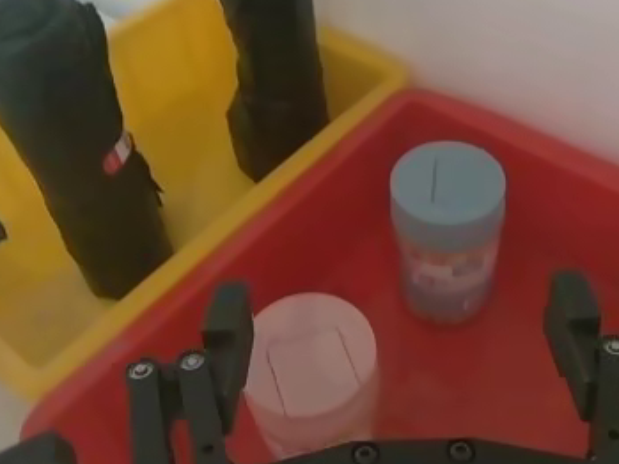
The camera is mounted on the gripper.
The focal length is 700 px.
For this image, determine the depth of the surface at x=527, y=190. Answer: Looks like 33 centimetres.
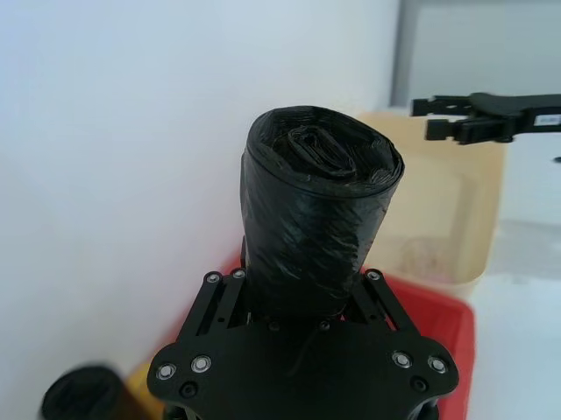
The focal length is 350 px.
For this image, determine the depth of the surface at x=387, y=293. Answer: Looks like 15 centimetres.
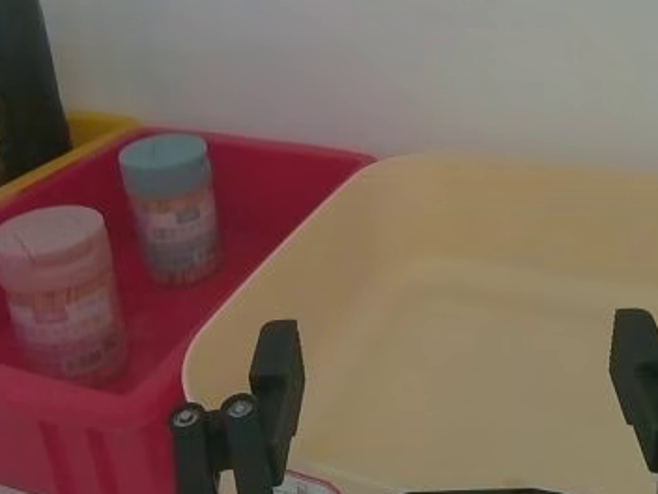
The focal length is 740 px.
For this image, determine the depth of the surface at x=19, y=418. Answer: Looks like 30 centimetres.
